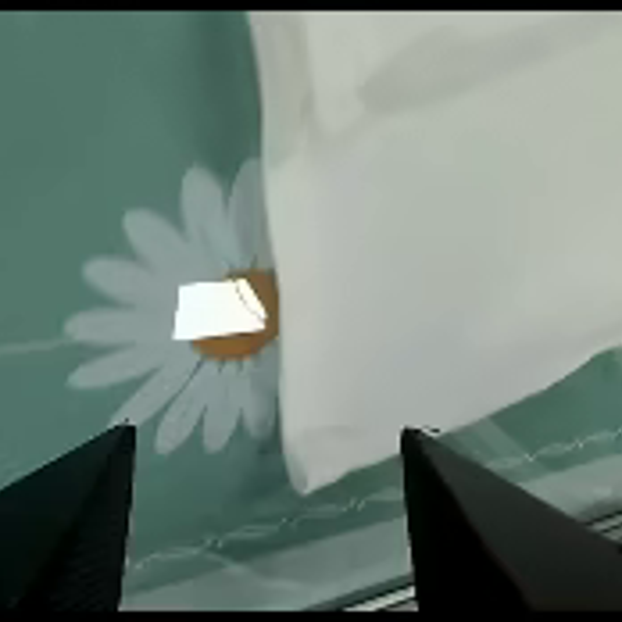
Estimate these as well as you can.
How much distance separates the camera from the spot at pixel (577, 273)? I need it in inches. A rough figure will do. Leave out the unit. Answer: 15
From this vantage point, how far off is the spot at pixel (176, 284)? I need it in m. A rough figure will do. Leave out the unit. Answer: 0.27
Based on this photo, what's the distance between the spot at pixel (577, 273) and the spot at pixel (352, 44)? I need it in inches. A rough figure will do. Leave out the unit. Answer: 6
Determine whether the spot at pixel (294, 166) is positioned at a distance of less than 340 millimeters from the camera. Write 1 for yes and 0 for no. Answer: 1
